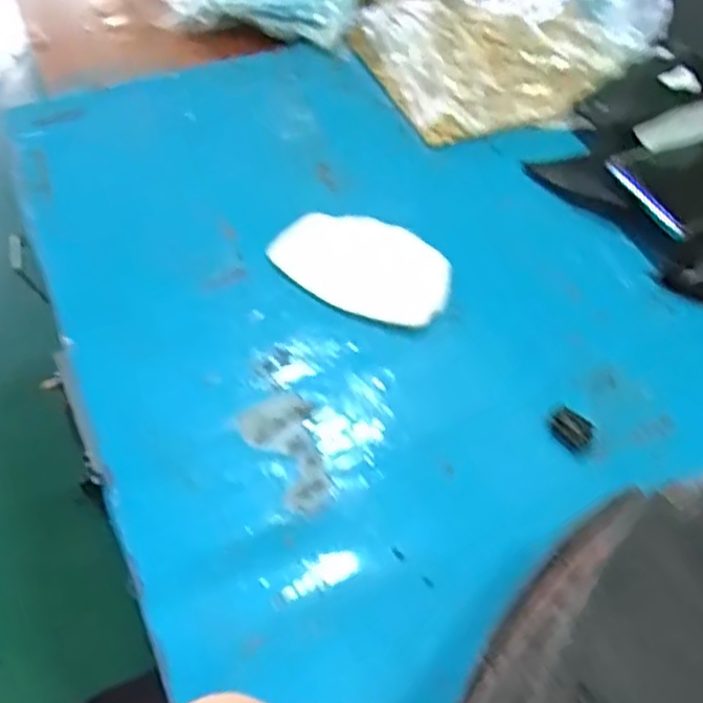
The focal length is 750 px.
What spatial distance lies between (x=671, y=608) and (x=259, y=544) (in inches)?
6.72

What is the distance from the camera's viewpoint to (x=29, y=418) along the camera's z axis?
144.4 centimetres

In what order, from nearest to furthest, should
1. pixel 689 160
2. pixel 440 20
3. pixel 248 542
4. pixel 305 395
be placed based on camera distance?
pixel 248 542 → pixel 305 395 → pixel 689 160 → pixel 440 20

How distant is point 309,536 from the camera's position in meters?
0.328

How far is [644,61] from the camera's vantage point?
53.1cm

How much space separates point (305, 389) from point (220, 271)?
0.310 feet

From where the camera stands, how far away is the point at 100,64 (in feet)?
1.997

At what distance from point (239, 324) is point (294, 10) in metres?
0.306

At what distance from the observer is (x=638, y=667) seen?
21.6 centimetres

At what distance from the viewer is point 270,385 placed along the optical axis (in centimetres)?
37.5

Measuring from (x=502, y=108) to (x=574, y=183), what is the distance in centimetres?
8.9

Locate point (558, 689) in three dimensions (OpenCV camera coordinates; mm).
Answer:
(59, 96, 212)

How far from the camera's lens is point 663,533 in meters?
0.240

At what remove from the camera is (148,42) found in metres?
0.600

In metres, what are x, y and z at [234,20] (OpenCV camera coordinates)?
(-0.091, -0.260, 0.584)

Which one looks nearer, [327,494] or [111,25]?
[327,494]

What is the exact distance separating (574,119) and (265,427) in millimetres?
332

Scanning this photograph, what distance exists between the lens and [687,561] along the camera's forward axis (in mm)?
237

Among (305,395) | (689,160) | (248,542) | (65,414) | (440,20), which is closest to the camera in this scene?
(248,542)

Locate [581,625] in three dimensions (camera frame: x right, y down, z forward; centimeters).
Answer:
(6.9, 8.2, 22.3)

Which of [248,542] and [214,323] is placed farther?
[214,323]

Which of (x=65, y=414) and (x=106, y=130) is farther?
(x=65, y=414)

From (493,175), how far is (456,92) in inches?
3.30
